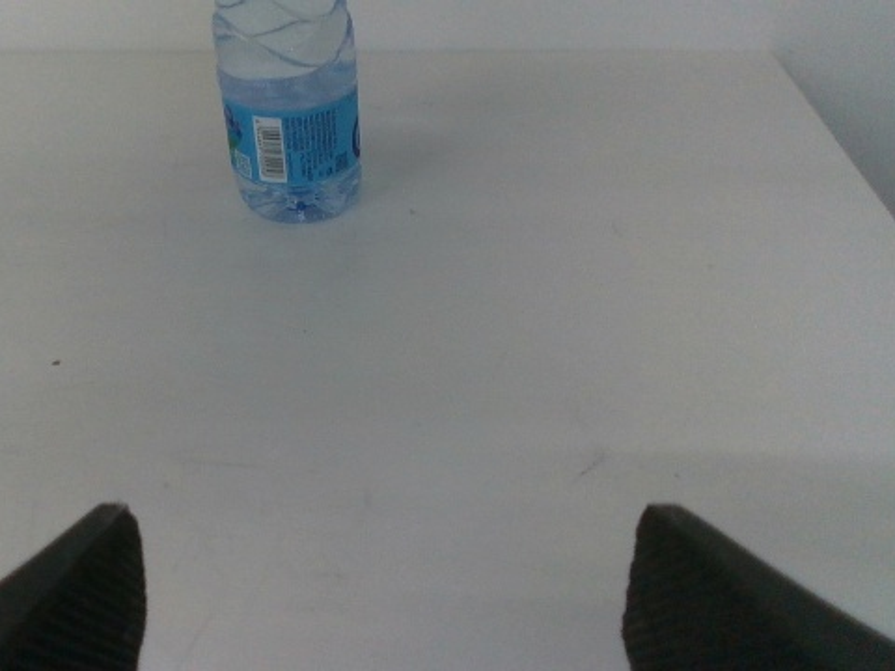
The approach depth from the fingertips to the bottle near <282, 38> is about 29 cm.
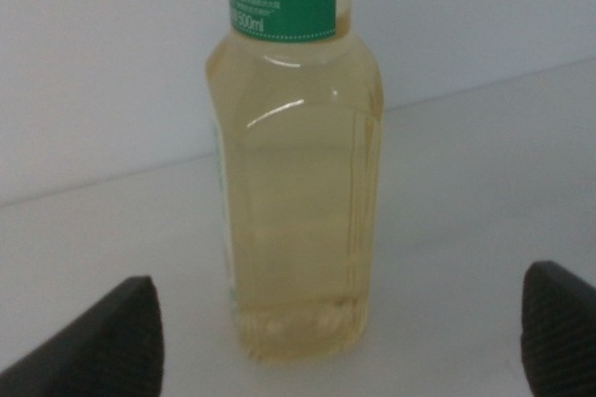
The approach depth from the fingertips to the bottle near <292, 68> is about 11 cm.
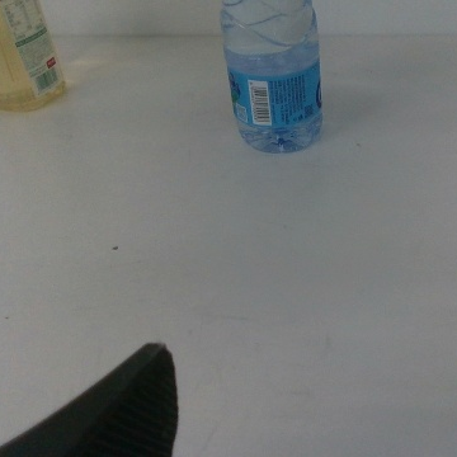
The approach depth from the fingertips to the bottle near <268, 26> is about 29 cm.
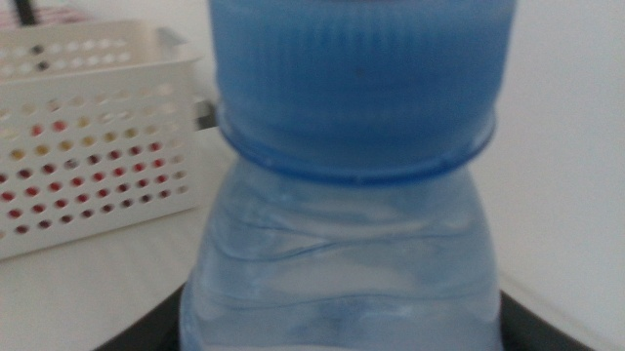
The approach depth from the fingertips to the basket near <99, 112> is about 21 cm.
